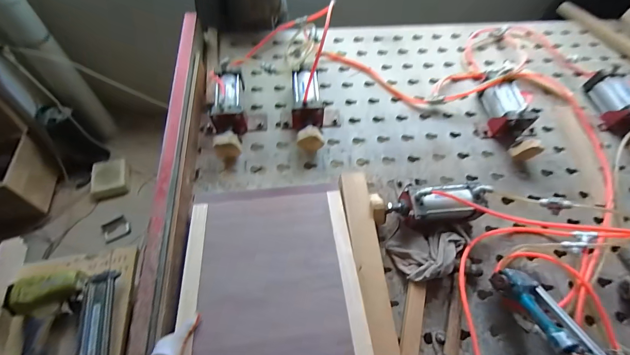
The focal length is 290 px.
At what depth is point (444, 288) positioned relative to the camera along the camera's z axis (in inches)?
31.22

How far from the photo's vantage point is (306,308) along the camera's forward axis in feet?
2.287

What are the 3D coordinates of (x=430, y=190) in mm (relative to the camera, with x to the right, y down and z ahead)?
(312, 36, 794)

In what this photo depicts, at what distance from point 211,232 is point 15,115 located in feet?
5.319

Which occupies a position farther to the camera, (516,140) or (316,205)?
(516,140)

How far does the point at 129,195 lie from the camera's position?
1647 mm

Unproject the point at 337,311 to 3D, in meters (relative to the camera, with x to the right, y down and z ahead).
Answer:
(0.055, 0.324, 0.708)

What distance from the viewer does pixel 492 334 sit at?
76.0 cm

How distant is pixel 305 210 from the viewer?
761 millimetres

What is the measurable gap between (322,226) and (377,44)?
0.859 metres

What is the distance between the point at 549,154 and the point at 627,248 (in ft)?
1.152

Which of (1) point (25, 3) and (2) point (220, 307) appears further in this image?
(1) point (25, 3)

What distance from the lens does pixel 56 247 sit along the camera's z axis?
1.495 meters

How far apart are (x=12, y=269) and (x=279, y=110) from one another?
2.744 ft

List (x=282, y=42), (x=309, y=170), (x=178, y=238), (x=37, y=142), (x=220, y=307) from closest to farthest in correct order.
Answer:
1. (x=220, y=307)
2. (x=178, y=238)
3. (x=309, y=170)
4. (x=282, y=42)
5. (x=37, y=142)

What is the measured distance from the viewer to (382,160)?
0.983 meters

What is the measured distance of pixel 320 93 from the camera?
110.7 centimetres

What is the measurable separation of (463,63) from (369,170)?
0.663 metres

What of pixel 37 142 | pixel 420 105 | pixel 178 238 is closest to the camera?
pixel 178 238

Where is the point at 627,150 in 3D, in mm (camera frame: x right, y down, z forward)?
(1060, -92, 997)

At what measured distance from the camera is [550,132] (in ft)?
3.499

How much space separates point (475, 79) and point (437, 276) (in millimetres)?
819
